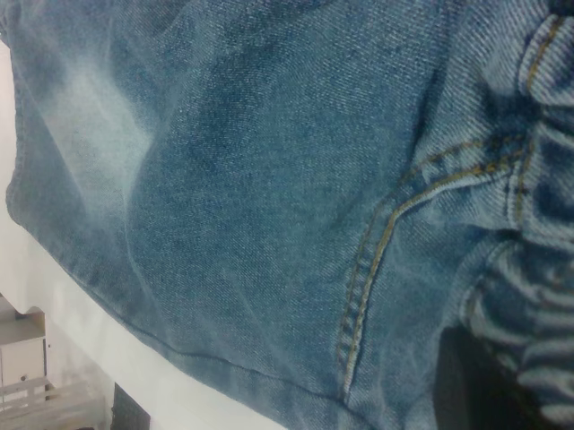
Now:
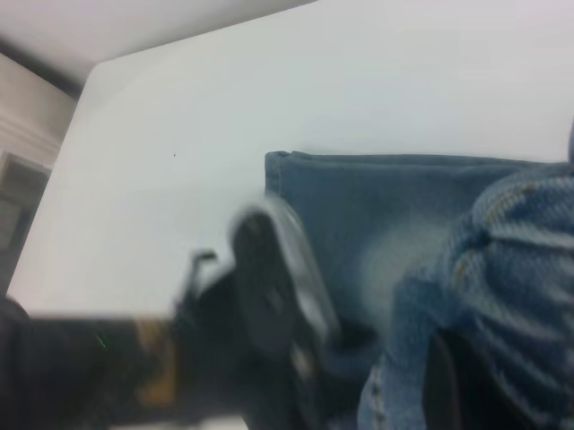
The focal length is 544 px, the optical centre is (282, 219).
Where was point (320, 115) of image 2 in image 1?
out of view
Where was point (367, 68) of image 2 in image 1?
out of view
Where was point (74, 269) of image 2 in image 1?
out of view
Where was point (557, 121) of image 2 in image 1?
out of view
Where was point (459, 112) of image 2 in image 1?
out of view
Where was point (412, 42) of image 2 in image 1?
out of view
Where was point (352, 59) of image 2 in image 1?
out of view
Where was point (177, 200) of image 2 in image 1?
out of view
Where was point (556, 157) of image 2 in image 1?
out of view
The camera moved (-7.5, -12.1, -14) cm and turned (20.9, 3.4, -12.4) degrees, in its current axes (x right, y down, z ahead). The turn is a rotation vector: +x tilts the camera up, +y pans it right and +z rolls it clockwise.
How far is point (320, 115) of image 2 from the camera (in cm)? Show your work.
In image 1: out of view, so can't triangulate
Depth by eye ≈ 51.9 cm
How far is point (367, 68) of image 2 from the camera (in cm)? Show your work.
In image 1: out of view, so can't triangulate
Depth by eye ≈ 50.2 cm
